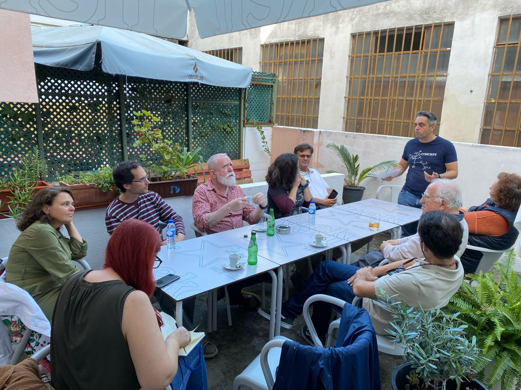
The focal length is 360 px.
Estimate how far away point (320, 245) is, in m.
2.867
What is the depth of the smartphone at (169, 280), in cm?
218.4
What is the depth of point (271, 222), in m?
3.113
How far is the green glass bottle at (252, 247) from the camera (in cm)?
249.6
